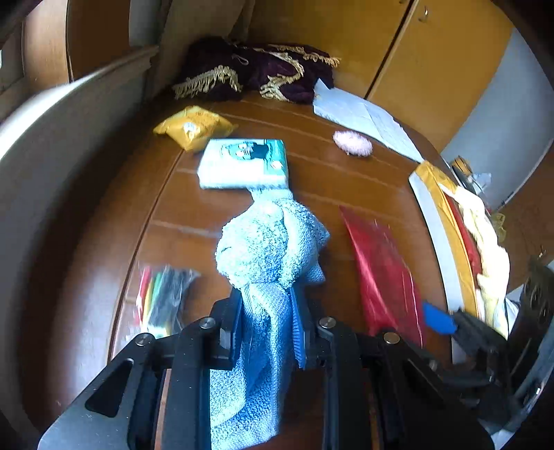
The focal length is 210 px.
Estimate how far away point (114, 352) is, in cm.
9.3
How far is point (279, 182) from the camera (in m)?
0.171
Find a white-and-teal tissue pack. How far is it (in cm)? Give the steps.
Position in the image: (244, 163)
Endpoints: (198, 164), (287, 164)
Apparent size = 287 - 198 = 89 px
Physical size ≈ 7.7 cm
Depth = focal length × physical size / apparent size = 210 × 7.7 / 89 = 18.2 cm
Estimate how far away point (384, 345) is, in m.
0.063
